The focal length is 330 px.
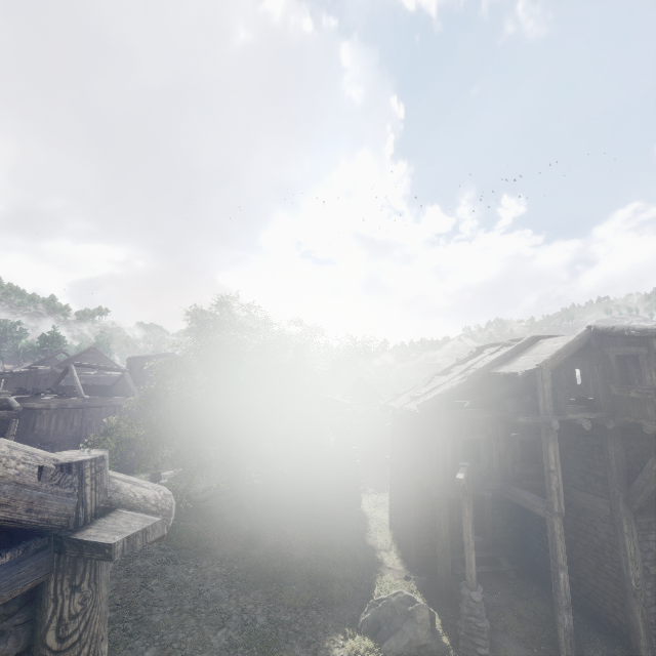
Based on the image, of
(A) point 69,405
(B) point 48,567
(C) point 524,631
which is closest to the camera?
(B) point 48,567

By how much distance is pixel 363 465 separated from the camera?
32938 mm

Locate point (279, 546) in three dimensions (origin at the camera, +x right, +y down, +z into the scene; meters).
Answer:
(-2.23, 10.00, 14.99)

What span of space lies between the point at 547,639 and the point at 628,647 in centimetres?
220

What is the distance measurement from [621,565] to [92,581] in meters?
14.3

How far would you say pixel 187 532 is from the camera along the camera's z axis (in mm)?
15695

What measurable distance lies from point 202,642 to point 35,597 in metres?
9.67

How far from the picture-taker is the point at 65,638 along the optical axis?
2412 millimetres

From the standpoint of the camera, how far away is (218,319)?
13.4 metres

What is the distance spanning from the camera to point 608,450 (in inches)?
422

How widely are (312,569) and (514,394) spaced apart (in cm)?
1021

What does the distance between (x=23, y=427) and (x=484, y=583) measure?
1210 inches

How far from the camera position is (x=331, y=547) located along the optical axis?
587 inches

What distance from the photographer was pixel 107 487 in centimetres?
284

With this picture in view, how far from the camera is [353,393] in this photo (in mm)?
40000

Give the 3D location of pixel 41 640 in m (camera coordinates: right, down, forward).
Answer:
(-2.06, 2.24, 2.36)

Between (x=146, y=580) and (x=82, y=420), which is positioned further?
(x=82, y=420)

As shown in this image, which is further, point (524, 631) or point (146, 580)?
point (146, 580)

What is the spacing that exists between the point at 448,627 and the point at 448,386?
7516mm

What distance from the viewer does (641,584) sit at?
32.2 feet

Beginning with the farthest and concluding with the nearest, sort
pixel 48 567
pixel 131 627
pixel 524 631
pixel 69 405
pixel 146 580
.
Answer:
1. pixel 69 405
2. pixel 146 580
3. pixel 524 631
4. pixel 131 627
5. pixel 48 567

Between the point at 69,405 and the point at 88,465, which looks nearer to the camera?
the point at 88,465

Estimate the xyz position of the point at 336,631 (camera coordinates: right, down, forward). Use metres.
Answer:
(0.26, 9.16, 9.89)
